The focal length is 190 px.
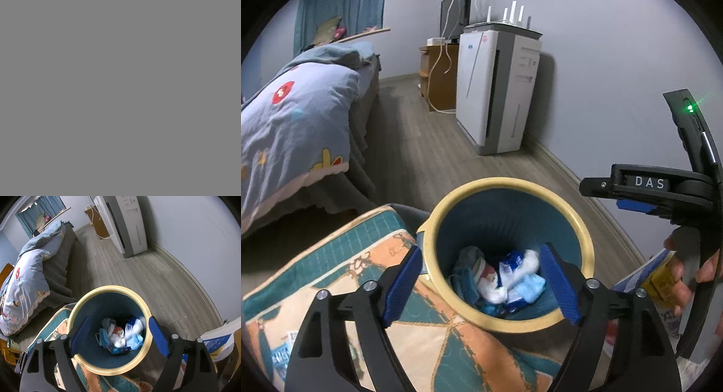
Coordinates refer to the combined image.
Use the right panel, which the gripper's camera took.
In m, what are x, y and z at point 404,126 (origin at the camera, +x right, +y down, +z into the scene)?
(-0.481, -0.451, 1.014)

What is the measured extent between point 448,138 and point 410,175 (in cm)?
33.2

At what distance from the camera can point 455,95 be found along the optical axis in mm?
1151

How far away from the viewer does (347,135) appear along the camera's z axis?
0.29 metres

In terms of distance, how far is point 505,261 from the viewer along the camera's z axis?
1.469ft

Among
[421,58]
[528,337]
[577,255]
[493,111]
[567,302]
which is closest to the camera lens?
[567,302]

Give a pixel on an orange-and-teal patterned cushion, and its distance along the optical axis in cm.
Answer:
(427, 341), 17.2 cm

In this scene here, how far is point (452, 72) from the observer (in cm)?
100.5

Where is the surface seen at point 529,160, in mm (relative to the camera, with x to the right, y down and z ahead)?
(228, -188, 867)

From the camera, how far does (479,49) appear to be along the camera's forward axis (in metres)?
0.55

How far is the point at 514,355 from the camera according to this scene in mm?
169

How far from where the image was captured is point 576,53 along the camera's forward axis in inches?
18.05

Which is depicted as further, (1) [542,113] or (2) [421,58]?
(2) [421,58]

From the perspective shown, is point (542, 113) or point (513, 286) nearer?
point (513, 286)

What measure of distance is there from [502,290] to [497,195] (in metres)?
0.20

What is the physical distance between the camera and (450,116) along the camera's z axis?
1150mm

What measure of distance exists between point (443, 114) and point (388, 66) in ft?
6.22

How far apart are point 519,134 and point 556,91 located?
0.28 m
